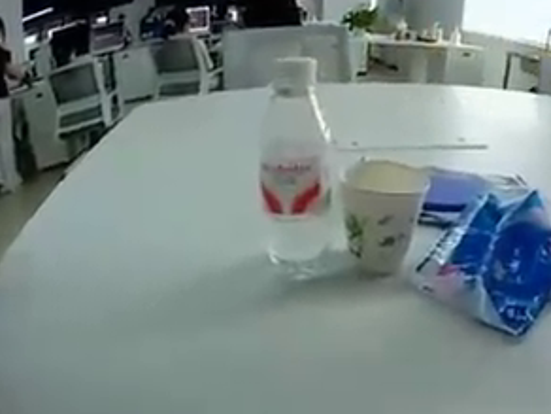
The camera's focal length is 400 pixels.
pixel (442, 61) depth from viewpoint ... 324.6cm.
lens-to-pixel (368, 199) distance ... 29.4cm.
pixel (419, 163) vs pixel (440, 205) closest ... Pixel (440, 205).
d(pixel (440, 205), pixel (436, 55)) ... 347.1cm.
camera range to pixel (236, 363) ... 25.8cm.
farther item, pixel (444, 250) vs pixel (436, 55) ... Pixel (436, 55).
